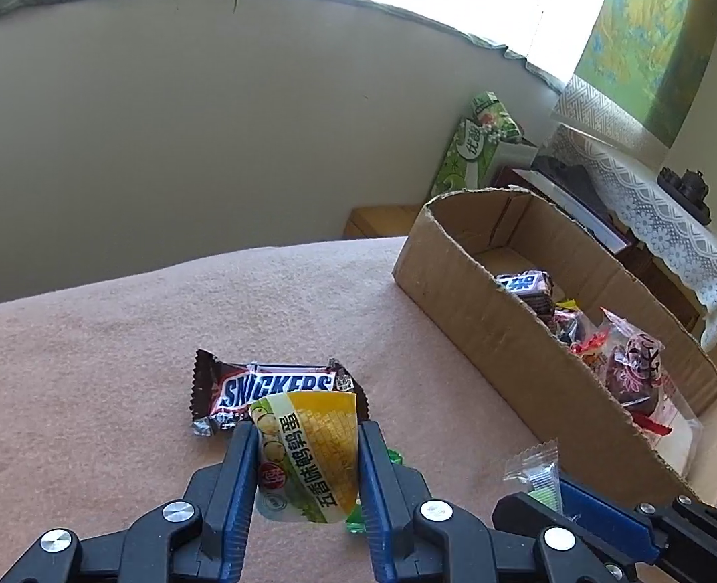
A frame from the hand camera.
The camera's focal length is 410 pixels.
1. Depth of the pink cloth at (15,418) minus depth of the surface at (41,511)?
2.2 cm, approximately.
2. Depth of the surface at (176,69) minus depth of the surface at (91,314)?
27.9 cm, approximately.
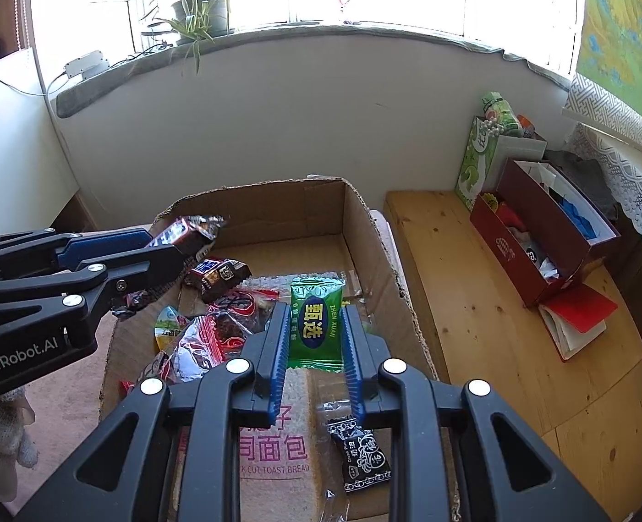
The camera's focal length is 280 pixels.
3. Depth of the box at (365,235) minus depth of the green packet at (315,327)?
9.0 cm, approximately.
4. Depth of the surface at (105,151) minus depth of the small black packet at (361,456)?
42.8 cm, approximately.
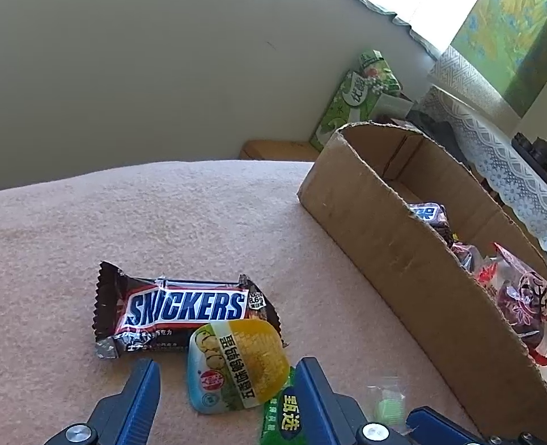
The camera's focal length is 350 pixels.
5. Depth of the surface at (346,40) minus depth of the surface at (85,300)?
61.0 cm, approximately.
